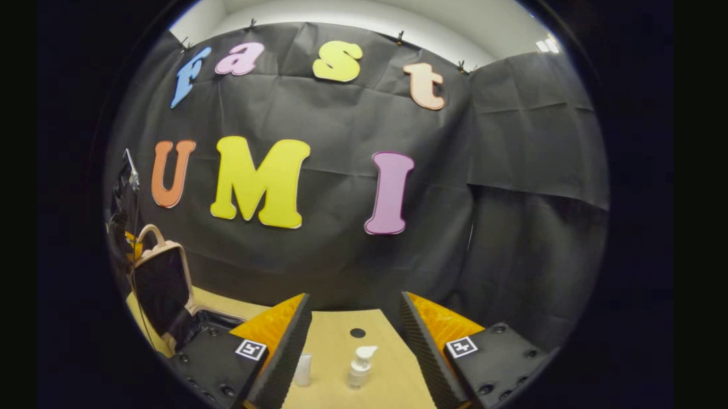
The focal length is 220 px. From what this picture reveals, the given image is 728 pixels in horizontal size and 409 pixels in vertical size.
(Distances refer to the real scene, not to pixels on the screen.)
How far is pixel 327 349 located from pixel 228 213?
23.47 inches

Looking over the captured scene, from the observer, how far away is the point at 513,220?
2.436ft

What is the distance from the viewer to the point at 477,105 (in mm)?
864

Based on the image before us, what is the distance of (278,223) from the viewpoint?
675mm

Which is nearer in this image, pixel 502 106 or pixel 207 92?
pixel 207 92

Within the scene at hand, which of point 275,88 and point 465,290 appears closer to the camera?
point 275,88

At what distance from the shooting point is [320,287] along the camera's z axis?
73.8cm

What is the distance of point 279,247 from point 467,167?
0.862 m

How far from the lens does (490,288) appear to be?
771mm

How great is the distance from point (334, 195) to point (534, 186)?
746mm

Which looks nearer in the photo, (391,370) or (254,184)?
(391,370)

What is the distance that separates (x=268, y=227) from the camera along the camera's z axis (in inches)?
26.42

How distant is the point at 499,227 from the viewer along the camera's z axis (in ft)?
2.623

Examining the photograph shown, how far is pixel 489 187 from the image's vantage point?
2.832 ft

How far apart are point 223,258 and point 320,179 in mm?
470

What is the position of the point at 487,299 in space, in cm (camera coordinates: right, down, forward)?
(55.8, 46.0, 76.6)

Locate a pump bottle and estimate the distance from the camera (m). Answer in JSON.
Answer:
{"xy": [360, 365], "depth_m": 0.335}

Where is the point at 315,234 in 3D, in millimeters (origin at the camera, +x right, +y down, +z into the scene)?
(-161, 113, 707)
